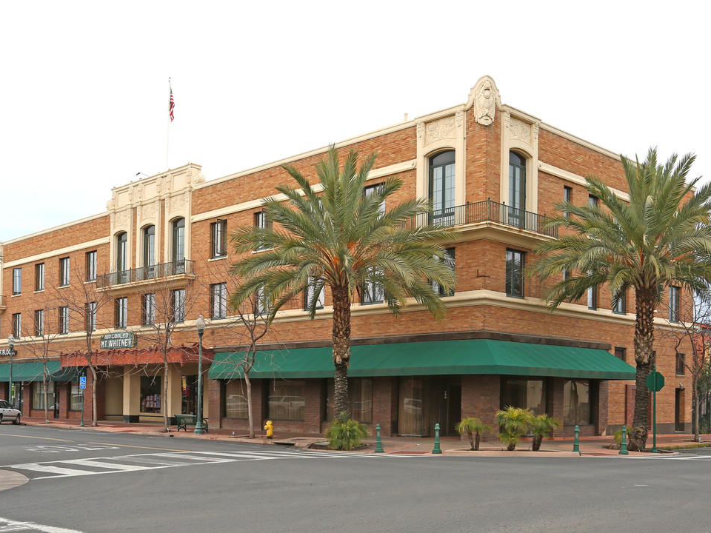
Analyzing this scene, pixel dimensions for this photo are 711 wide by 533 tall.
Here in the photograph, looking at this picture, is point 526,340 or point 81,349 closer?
point 526,340

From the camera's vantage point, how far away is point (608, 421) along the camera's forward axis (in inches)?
1407

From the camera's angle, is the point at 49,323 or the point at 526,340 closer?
the point at 526,340

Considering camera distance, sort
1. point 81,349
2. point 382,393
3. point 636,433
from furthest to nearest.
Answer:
point 81,349 > point 382,393 > point 636,433

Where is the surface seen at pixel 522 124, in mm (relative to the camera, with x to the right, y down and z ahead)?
(6591, -5599, 32636)

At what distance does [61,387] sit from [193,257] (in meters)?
16.6

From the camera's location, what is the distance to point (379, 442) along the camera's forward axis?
25.9 meters

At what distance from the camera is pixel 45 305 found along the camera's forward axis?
5307 centimetres

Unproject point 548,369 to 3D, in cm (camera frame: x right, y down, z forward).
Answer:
(699, 372, 2999)

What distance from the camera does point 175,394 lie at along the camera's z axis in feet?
149

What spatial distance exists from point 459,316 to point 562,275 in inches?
238

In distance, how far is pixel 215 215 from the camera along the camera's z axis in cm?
4112

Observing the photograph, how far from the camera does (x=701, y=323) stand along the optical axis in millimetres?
42087

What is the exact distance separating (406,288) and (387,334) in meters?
4.42

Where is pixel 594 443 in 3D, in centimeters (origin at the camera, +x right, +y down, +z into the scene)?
(900, 668, 3119)

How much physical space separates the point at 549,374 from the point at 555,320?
13.3 ft

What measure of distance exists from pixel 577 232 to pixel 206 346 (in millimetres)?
19150

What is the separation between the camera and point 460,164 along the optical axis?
31252mm

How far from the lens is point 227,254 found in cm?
4038

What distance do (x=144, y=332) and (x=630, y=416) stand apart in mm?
25413

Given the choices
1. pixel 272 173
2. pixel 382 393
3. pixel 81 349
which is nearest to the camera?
pixel 382 393

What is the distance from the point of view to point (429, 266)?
2753 cm

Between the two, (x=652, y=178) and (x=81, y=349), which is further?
(x=81, y=349)
